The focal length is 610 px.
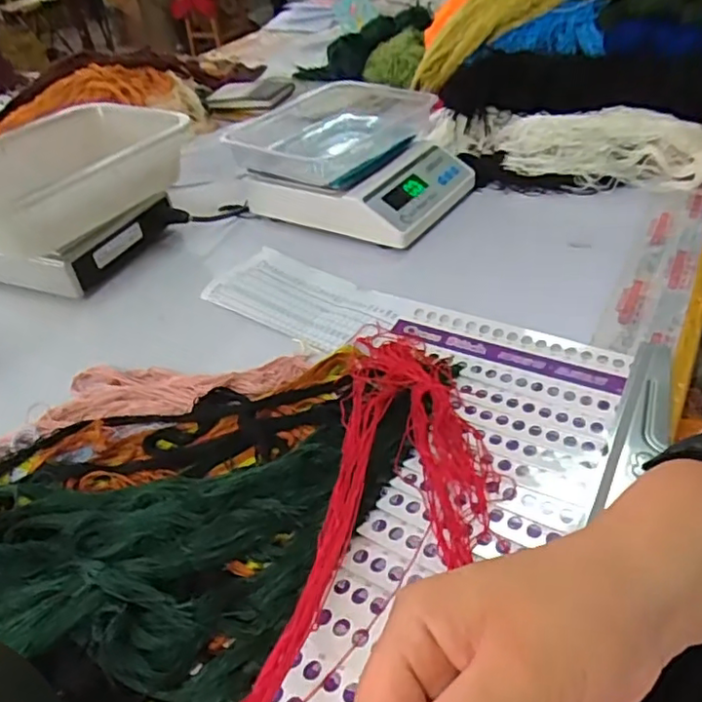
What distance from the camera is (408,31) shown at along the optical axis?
121.6 centimetres

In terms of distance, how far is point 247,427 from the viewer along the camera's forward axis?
485mm

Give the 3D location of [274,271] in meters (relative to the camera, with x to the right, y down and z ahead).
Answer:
(-0.088, -0.091, 0.703)

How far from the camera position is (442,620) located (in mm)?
197

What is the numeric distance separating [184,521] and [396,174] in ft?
1.720

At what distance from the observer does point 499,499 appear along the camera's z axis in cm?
42.6

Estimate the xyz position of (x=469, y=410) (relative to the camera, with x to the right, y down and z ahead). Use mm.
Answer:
(98, 50, 500)

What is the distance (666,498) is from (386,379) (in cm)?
30.0

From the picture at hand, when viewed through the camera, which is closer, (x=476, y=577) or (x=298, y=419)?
(x=476, y=577)

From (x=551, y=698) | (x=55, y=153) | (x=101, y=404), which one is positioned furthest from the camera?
(x=55, y=153)

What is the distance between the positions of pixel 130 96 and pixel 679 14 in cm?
85.4

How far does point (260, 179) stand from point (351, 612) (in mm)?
570

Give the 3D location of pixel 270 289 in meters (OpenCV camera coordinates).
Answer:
(-0.089, -0.068, 0.677)

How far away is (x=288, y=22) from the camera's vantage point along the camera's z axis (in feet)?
5.890

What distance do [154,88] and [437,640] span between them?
45.56 inches

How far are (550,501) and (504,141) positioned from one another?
617 mm

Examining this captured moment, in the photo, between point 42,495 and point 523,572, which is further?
point 42,495

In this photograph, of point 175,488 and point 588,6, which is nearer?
point 175,488

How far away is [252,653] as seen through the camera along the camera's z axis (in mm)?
344

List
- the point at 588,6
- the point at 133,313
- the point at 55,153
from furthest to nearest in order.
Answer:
the point at 588,6 → the point at 55,153 → the point at 133,313

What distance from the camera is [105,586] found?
1.202ft

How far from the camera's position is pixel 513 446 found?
0.465m

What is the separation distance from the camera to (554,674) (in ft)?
0.565
